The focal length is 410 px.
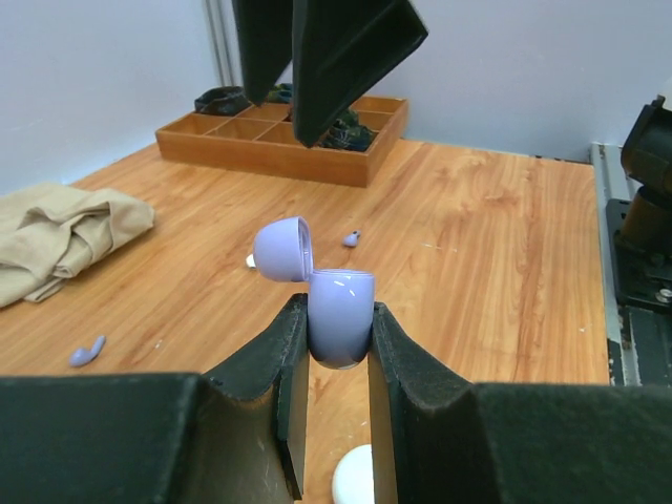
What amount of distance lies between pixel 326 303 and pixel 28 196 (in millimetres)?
580

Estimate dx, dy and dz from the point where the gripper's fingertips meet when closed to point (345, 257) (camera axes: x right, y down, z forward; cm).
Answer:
(0.4, -1.6, 29.7)

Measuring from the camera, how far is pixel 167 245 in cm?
47.3

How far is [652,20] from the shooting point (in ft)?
1.876

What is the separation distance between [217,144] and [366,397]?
17.94 inches

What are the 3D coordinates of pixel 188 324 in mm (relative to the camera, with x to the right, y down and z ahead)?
(-140, 63, 371)

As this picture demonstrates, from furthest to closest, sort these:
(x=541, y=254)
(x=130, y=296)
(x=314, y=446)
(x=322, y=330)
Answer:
(x=541, y=254) → (x=130, y=296) → (x=314, y=446) → (x=322, y=330)

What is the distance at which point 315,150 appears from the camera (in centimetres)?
56.2

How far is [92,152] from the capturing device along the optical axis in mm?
661

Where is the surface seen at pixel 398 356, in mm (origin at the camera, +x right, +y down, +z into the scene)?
(12, 22, 91)

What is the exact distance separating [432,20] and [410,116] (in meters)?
0.164

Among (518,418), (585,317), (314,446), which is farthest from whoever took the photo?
(585,317)

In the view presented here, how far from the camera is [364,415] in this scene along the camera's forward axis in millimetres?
295

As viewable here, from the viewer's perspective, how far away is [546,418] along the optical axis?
0.031 m

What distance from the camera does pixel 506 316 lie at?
0.369 meters

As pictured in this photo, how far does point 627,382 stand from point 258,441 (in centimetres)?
34.8

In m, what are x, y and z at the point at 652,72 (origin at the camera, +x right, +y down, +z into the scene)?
(0.462, -0.272, 0.604)

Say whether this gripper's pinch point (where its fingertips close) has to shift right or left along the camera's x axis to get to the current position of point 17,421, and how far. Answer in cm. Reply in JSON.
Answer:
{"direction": "left", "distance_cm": 2.4}

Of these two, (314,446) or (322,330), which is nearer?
(322,330)

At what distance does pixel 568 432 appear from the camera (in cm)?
3.1

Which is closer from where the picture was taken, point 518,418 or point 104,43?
point 518,418

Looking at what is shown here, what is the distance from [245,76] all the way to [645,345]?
0.375 meters

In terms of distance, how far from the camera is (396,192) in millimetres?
559

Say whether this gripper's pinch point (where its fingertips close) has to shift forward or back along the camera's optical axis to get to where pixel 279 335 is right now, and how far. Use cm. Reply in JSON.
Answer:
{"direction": "back", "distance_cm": 4.6}

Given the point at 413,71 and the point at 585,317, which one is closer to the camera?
the point at 585,317

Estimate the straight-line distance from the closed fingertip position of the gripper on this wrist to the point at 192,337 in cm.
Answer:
25.2

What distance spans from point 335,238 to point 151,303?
0.671 feet
